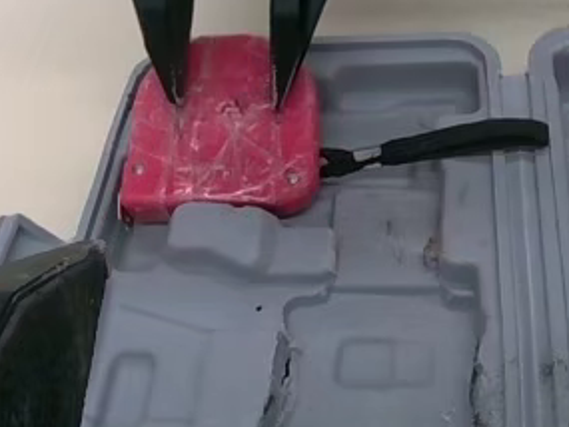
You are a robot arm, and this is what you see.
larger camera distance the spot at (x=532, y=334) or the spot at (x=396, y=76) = spot at (x=396, y=76)
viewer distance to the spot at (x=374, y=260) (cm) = 22
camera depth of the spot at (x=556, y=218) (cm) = 20
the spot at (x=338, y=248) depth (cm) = 22
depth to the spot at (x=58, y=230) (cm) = 26
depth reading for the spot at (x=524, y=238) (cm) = 20
